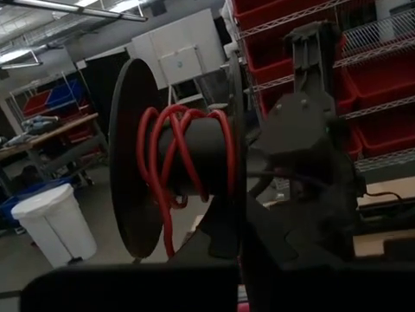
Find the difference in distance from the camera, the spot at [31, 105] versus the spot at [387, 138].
9.6 feet.
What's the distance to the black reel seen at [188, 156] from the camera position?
0.4 feet.
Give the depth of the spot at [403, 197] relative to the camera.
1.9 feet.
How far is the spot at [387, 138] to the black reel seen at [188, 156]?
6.8 feet.
